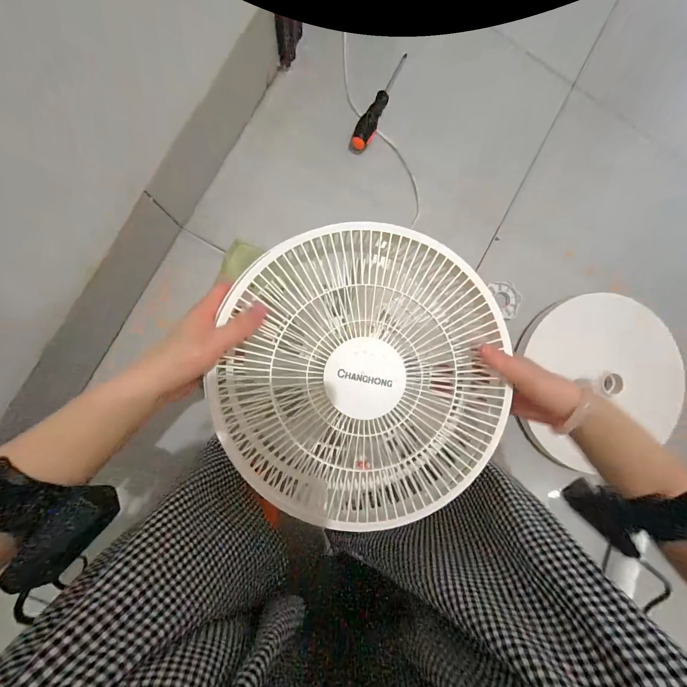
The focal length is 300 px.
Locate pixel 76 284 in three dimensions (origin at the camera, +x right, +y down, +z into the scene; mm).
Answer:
(-311, -69, 348)

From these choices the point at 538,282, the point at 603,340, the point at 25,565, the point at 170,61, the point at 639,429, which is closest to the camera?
the point at 25,565

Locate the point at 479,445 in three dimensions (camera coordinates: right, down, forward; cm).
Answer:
(14.3, 10.7, 31.5)

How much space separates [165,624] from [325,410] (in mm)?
182

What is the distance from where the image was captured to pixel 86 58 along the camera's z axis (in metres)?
0.309

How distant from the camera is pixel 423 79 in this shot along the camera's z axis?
1.758ft

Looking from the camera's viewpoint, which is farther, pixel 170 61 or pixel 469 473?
pixel 170 61

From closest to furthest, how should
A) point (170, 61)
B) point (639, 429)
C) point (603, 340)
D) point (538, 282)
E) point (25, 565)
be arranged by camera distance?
point (25, 565) → point (639, 429) → point (170, 61) → point (603, 340) → point (538, 282)

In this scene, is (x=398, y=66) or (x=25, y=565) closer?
(x=25, y=565)

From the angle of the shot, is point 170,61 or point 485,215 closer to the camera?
point 170,61

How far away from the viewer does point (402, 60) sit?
53.3 centimetres

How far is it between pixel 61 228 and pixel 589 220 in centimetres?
87.2

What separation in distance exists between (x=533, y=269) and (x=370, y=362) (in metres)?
0.593

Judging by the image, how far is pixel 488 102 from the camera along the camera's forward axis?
526mm

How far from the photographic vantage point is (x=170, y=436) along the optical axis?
0.486 m

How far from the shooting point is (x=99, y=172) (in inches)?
13.23

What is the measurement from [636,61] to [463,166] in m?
0.365

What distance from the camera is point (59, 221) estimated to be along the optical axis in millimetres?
302

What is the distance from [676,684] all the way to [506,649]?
0.080 metres

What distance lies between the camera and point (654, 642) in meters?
0.171

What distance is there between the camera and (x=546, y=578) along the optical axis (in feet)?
0.731

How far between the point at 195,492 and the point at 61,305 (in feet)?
0.859

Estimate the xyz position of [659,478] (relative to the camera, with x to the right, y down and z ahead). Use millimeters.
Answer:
(271, 116, 256)
